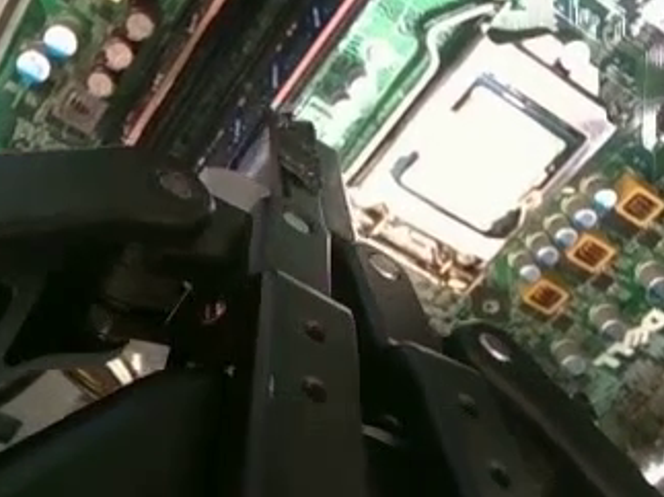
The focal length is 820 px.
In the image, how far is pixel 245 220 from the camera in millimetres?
120

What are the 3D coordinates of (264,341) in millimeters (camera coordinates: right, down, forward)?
(-7, 10, 85)

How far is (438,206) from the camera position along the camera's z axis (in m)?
0.225

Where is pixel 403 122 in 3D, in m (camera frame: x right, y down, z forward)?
(0.018, -0.033, 0.210)

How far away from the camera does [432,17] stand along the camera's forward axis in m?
0.197

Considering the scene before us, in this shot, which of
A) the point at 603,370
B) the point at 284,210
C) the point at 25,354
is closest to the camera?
the point at 25,354

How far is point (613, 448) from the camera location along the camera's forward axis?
11.0 cm

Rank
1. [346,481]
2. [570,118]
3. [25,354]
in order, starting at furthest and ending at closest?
[570,118] → [25,354] → [346,481]

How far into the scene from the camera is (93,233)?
9.5cm

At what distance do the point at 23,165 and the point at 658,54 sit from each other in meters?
0.168

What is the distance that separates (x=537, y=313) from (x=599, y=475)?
0.503 feet

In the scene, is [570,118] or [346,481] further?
[570,118]

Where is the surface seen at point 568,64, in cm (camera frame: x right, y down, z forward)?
(5.8, -4.6, 20.5)

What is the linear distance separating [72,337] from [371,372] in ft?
0.126

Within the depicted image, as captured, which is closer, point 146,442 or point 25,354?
point 146,442

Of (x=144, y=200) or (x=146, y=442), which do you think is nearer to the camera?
(x=146, y=442)

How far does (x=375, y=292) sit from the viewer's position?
0.118m

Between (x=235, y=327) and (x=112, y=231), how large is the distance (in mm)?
19

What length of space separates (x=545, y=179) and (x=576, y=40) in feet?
0.124

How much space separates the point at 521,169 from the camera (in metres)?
0.219

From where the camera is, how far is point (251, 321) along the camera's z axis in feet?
0.296

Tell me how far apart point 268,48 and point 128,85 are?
0.035 m

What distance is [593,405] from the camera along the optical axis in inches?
10.90
